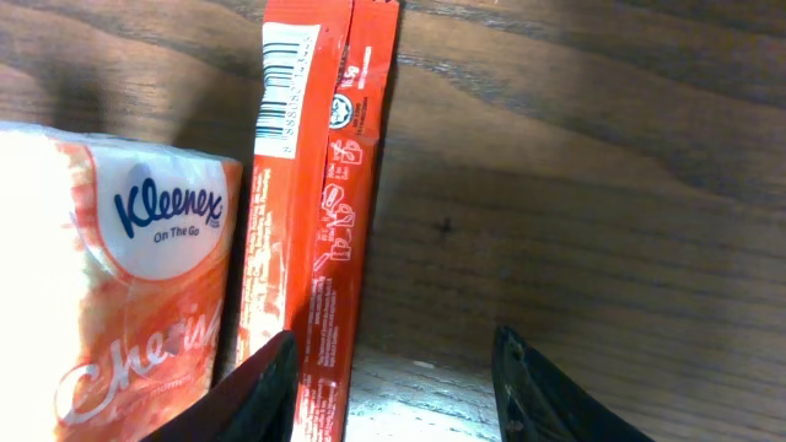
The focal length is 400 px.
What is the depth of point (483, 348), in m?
0.098
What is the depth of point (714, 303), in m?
0.087
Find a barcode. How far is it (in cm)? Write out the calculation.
Position in the image: (287, 38)
Endpoints: (282, 156), (290, 25)
Size in pixels = √((290 − 282)² + (156 − 25)²) = 131 px
Physical size ≈ 3.2 cm
Depth = focal length × physical size / size in pixels = 400 × 3.2 / 131 = 9.8 cm
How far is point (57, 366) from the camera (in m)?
0.062
